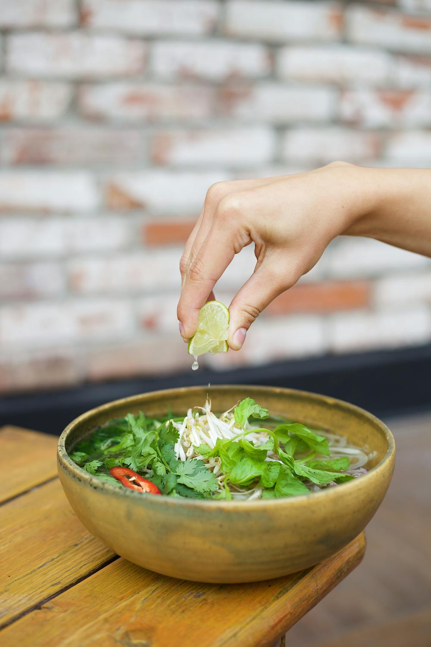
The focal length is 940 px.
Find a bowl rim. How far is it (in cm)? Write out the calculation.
Location: (225, 503)
Endpoints: (57, 456), (393, 454)
Apparent span = √((393 - 57)² + (456 - 454)²) = 336 px
Actual span ≈ 21.2 cm
Depth = focal length · actual span / apparent span = 940 · 21.2 / 336 = 59.3 cm
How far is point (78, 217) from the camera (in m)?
1.252
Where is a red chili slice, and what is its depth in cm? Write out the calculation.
Location: (135, 481)
Endpoints: (110, 469), (161, 493)
Apparent span = √((161 - 110)² + (493 - 469)²) = 56 px
Actual span ≈ 3.8 cm
Depth = focal length · actual span / apparent span = 940 · 3.8 / 56 = 63.8 cm
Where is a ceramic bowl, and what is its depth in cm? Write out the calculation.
Location: (230, 522)
Endpoints: (70, 504), (388, 484)
Apparent span = √((388 - 70)² + (504 - 484)²) = 319 px
Actual span ≈ 19.9 cm
Depth = focal length · actual span / apparent span = 940 · 19.9 / 319 = 58.6 cm
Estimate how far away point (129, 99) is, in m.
1.257
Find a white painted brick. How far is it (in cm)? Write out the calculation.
Location: (73, 55)
Endpoints: (7, 52), (144, 56)
Apparent span = √((144 - 7)² + (56 - 52)²) = 137 px
Actual span ≈ 17.7 cm
Depth = focal length · actual span / apparent span = 940 · 17.7 / 137 = 121.4 cm
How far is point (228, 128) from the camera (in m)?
1.327
